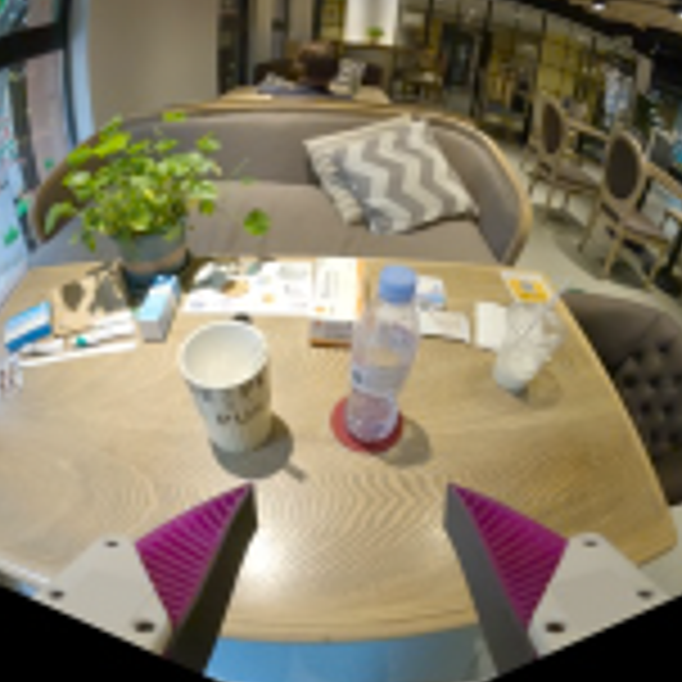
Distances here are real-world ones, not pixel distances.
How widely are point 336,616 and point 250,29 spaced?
4970 mm

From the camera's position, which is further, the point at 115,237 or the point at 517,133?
the point at 517,133

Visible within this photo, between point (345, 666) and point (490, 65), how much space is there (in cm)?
673.5

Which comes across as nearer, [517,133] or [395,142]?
[395,142]

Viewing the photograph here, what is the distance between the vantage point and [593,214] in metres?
2.321

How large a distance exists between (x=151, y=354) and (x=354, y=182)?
3.233ft

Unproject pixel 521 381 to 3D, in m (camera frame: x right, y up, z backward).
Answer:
(0.251, -0.057, -0.508)

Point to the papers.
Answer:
(286,286)

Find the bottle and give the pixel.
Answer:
[386,350]

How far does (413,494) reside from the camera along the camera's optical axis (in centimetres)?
41.2

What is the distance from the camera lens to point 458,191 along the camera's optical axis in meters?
1.304

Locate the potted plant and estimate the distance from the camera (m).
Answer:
(133, 187), 0.516 m

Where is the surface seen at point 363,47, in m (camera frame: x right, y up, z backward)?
(0.226, 3.386, -3.608)

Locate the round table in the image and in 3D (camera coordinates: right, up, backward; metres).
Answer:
(51, 471), at (-0.370, -0.165, -0.377)

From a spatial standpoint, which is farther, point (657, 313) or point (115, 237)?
point (657, 313)

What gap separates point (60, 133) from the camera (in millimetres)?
1313

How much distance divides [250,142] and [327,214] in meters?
0.475

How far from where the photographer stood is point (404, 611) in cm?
31.3

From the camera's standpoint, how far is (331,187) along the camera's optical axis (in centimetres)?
134.9

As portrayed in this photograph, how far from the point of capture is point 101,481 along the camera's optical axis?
0.383 m

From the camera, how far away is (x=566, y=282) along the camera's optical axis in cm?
210.9
